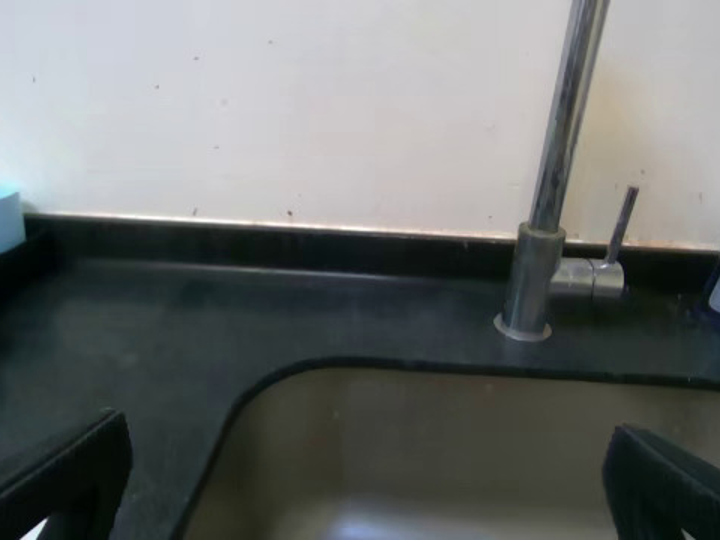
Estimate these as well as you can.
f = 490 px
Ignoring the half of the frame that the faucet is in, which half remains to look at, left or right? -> Left
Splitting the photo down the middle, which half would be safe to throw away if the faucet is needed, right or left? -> Left
